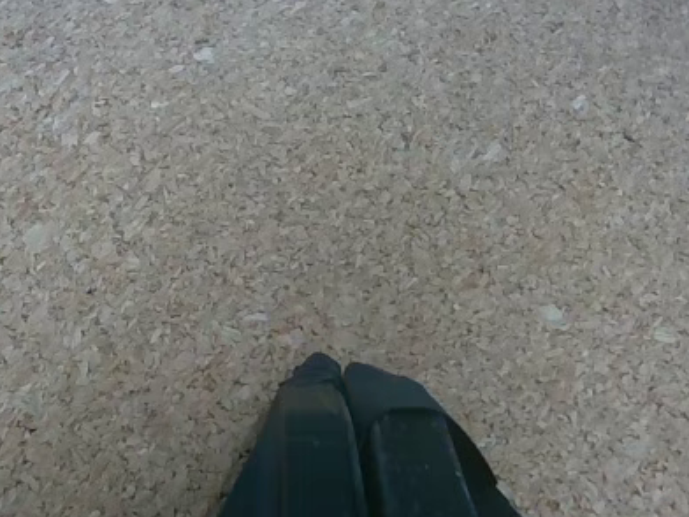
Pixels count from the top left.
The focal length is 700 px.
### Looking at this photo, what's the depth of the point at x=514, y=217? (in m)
about 0.129 m

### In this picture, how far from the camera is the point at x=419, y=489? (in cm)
about 6.7 cm

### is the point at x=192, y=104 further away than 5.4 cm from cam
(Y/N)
Y

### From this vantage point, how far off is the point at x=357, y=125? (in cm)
about 13.7 cm

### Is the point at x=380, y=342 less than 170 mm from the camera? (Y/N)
Y

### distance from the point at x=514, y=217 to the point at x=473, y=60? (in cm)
about 4.1 cm

